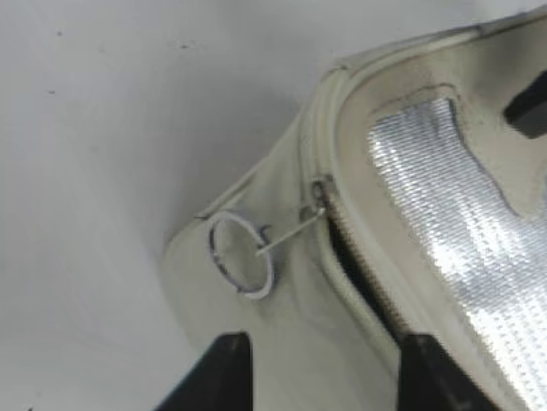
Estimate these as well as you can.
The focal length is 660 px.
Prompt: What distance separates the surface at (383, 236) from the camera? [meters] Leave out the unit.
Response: 0.182

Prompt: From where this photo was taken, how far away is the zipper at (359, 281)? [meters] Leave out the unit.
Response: 0.179

